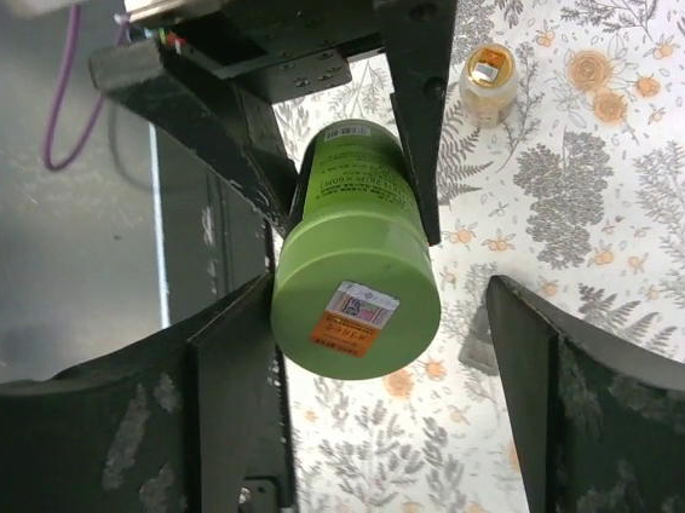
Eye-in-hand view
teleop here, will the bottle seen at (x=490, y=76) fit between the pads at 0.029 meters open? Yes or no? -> No
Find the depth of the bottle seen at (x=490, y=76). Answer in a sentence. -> It's roughly 0.374 meters from the lens.
